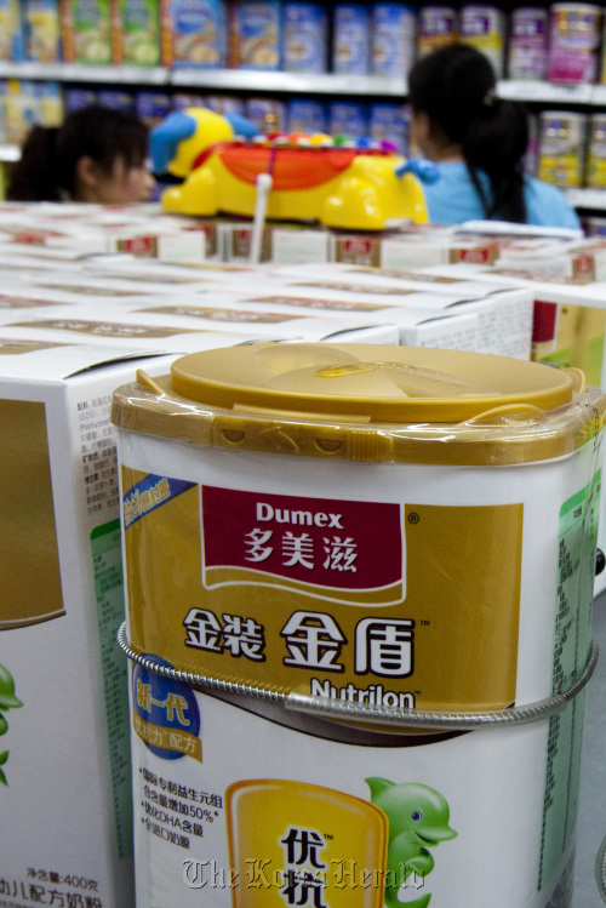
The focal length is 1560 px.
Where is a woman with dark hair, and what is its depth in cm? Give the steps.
Position in the image: (476, 146)
Edge pixels: (426, 56), (522, 223)
Span in pixels = √((522 - 426)² + (223 - 56)²) = 193 px
True span ≈ 36.5 cm
Depth = focal length × true span / span in pixels = 1560 × 36.5 / 193 = 295.0 cm
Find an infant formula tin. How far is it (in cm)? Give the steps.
Position in the image: (562, 148)
Edge pixels: (562, 110), (562, 186)
Span in pixels = 186 - 110 = 76 px
True span ≈ 15.5 cm
Depth = focal length × true span / span in pixels = 1560 × 15.5 / 76 = 318.2 cm
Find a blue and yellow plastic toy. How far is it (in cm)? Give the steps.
Position in the image: (291, 173)
Edge pixels: (150, 152), (424, 200)
Span in pixels = √((424 - 150)² + (200 - 152)²) = 278 px
True span ≈ 41.6 cm
Depth = focal length × true span / span in pixels = 1560 × 41.6 / 278 = 233.4 cm
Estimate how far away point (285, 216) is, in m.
2.336
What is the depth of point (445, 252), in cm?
205.2
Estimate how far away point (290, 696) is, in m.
1.316
